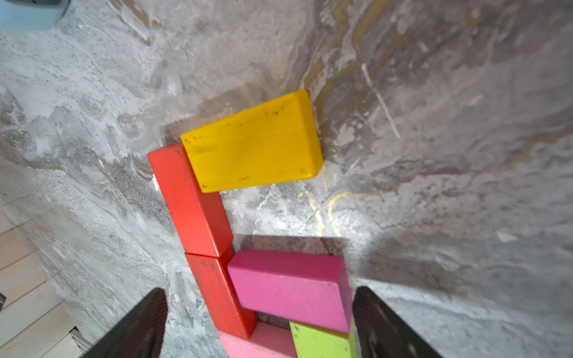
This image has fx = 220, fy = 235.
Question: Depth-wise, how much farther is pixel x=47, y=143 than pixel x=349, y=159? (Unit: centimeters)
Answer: About 9.2 cm

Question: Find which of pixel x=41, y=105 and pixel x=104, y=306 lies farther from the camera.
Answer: Pixel x=104, y=306

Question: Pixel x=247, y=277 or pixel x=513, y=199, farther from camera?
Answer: Pixel x=247, y=277

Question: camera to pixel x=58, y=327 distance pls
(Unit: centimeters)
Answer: About 47.0 cm

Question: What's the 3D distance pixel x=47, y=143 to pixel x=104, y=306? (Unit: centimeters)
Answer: About 23.2 cm

